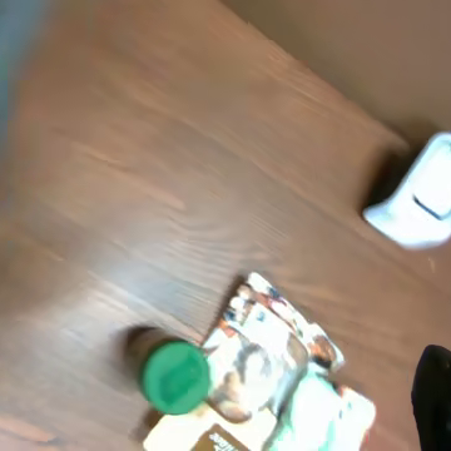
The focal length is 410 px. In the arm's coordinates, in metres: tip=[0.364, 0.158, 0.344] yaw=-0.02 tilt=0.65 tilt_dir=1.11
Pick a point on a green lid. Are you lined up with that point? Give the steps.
Green lid: pixel (174, 376)
Going straight down, the gripper lands at: (65, 296)
Offset right in the image: about 0.093 m
Offset up in the image: about -0.069 m
Image right, in the arm's axes = (cos(yaw), sin(yaw)) = (cos(-0.02), sin(-0.02)) = (1.000, -0.020)
Image up, in the arm's axes = (-sin(yaw), cos(yaw)) = (0.020, 1.000)
Move = offset right * image right + offset up * image up = 0.093 * (1.000, -0.020) + (-0.069) * (0.020, 1.000) = (0.092, -0.071) m
Goal = tip + move = (0.364, 0.158) + (0.092, -0.071) = (0.456, 0.087) m
Distance to move = sqrt(0.092^2 + (-0.071)^2) = 0.116 m
Lined up (within 0.02 m)? 0.116 >= 0.02, so no
